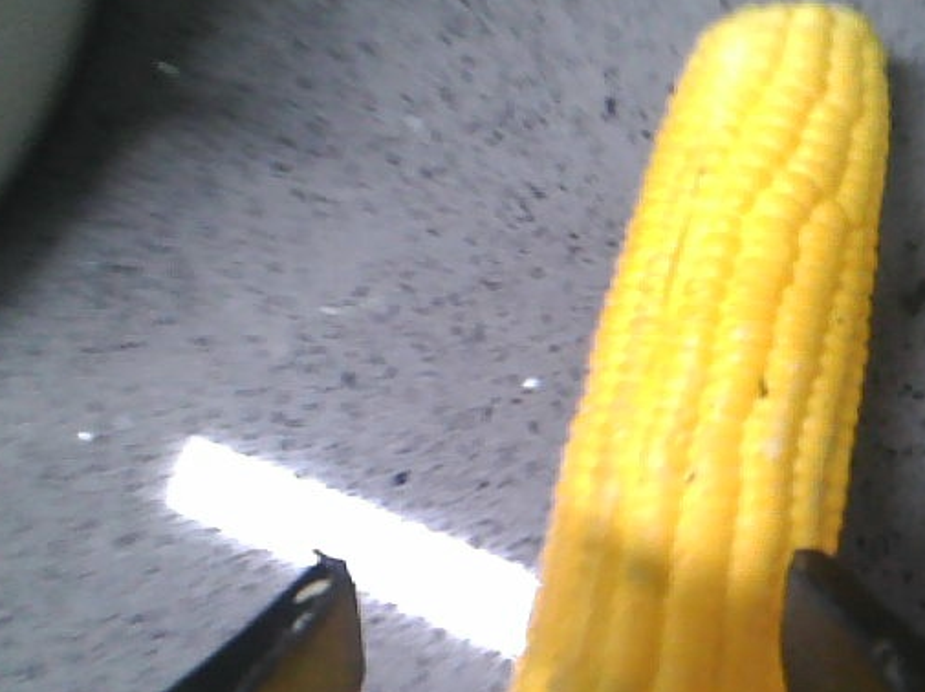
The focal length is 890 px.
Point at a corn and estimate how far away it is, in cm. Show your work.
Location: (724, 432)
Edge pixels: (581, 402), (851, 451)
Size in pixels = √((851 - 581)² + (451 - 402)²) = 274 px
True size ≈ 4.9 cm
Distance from the camera = focal length × true size / size in pixels = 890 × 4.9 / 274 = 15.9 cm
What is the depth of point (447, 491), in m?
0.207
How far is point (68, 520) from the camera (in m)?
0.226
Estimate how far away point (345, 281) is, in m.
0.221
